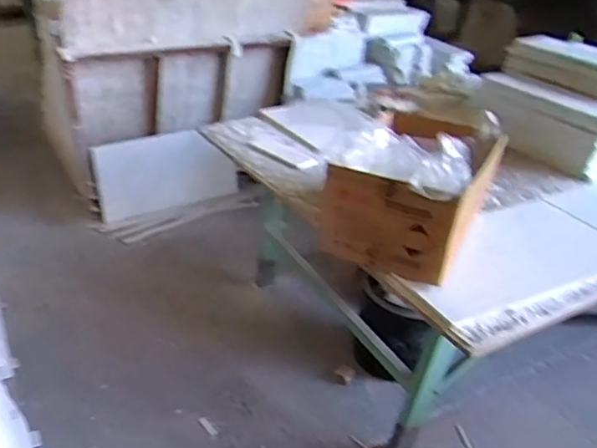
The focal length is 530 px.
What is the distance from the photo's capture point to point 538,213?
54.52 inches

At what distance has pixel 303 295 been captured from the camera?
2048 millimetres

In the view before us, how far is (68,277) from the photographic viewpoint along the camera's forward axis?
80.73 inches

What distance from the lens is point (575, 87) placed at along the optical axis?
1651mm

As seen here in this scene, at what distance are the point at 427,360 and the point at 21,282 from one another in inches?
61.70

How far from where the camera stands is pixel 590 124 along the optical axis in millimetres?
1548

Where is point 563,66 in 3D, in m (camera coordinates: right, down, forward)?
(0.733, -0.430, 1.693)

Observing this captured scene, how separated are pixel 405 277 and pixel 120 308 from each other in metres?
1.31

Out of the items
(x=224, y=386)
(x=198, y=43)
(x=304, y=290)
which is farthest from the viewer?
(x=198, y=43)

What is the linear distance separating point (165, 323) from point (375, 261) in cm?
112.5

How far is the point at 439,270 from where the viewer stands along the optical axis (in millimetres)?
1107

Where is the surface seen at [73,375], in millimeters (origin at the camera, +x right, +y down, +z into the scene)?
(-806, 545, 1754)

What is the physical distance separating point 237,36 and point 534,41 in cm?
126.0

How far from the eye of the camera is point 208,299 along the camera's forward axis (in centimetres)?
222.6

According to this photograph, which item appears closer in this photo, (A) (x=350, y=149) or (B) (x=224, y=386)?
(A) (x=350, y=149)

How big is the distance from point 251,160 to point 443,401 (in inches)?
42.57

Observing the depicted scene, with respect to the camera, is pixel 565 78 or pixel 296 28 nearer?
pixel 565 78

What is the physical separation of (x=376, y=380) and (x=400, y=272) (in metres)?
0.85

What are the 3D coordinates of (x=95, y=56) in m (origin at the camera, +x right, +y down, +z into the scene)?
(-0.938, -0.756, 2.418)

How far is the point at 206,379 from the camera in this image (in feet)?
5.90

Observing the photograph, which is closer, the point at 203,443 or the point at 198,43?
the point at 203,443

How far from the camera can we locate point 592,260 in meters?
1.32

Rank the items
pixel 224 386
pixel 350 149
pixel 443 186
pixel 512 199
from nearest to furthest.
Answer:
1. pixel 443 186
2. pixel 350 149
3. pixel 512 199
4. pixel 224 386
